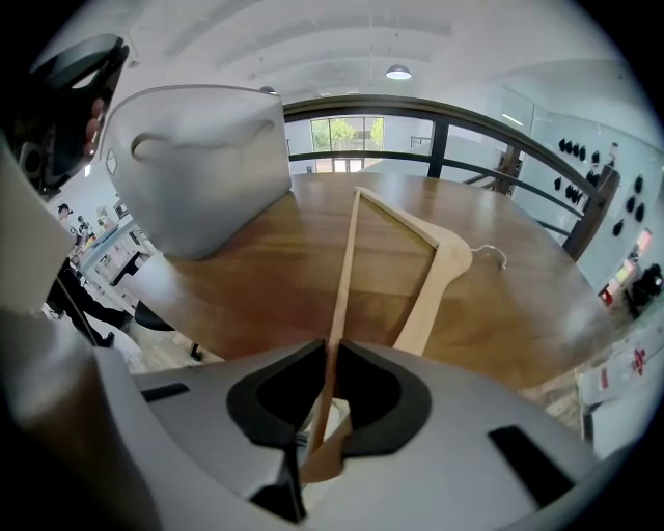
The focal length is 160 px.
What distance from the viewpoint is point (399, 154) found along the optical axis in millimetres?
549

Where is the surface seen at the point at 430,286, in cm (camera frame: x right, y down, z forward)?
(9.5, 2.5, 13.5)

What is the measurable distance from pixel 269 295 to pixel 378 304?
106 millimetres

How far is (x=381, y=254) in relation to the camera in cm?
18.4

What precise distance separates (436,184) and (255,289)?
1.811 feet

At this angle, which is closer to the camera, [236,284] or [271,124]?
[236,284]

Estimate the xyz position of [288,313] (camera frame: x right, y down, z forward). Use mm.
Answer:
(-38, 48, 134)

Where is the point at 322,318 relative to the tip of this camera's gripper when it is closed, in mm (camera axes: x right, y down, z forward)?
(-1, -3, 22)

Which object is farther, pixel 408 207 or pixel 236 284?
pixel 408 207

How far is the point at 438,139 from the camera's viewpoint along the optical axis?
0.45 metres

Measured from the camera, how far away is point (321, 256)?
0.19 meters

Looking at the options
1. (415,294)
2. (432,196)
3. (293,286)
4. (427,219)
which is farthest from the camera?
(432,196)

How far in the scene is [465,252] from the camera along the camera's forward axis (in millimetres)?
157

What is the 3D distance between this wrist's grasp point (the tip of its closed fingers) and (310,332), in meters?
0.03

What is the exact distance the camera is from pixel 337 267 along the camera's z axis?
0.17 meters

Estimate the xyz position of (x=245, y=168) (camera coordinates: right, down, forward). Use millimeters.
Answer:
(-155, -167, 237)

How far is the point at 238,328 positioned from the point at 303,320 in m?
0.06

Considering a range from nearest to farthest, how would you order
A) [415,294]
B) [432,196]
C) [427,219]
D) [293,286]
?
[415,294] → [293,286] → [427,219] → [432,196]

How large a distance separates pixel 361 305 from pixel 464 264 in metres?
0.13

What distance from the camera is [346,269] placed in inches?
6.73

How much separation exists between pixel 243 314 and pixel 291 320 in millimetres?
49

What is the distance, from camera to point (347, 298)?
143mm

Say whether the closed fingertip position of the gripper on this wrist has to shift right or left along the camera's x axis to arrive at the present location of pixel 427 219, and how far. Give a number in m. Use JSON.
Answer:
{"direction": "right", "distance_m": 0.176}

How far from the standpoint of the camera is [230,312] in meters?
0.14

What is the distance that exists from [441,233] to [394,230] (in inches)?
2.61
